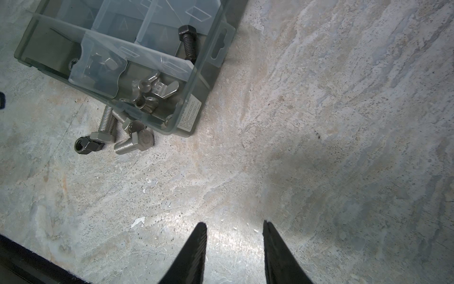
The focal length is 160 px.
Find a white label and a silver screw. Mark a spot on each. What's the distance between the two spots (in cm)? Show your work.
White label: pixel (193, 107), depth ≈ 17.2 cm
Silver screw: pixel (141, 141), depth ≈ 19.1 cm
Difference in the image plane ≈ 7.6 cm
Depth difference = 19.1 - 17.2 = 1.9 cm
Total distance = sqrt(difference in the image plane^2 + depth difference^2) = sqrt(7.6^2 + 1.9^2) = 7.8 cm
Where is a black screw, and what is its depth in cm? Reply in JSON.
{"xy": [186, 31], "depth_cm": 19.5}
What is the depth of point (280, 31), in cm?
19.1
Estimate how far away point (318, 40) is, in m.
0.178
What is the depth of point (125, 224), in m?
0.201
